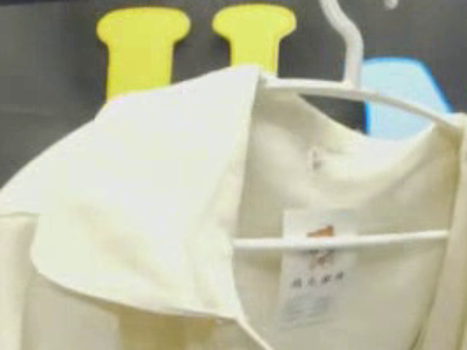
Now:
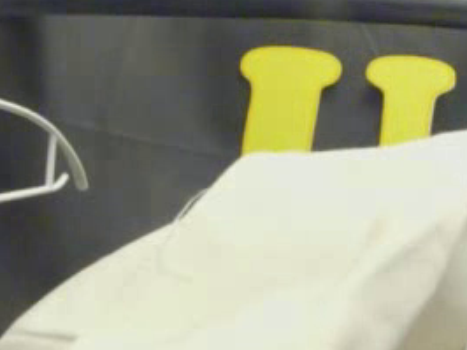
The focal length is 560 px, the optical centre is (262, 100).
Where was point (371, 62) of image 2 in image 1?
[216, 14]
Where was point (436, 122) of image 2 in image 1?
[280, 60]
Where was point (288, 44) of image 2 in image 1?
[139, 6]
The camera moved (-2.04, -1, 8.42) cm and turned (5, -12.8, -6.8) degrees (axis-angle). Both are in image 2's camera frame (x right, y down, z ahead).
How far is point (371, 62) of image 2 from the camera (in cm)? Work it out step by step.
Match in image 1: (216, 14)
Lens distortion: too large to triangulate
Depth ≈ 84.3 cm
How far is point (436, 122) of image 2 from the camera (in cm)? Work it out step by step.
Match in image 1: (280, 60)
Lens distortion: too large to triangulate
Depth ≈ 80.3 cm
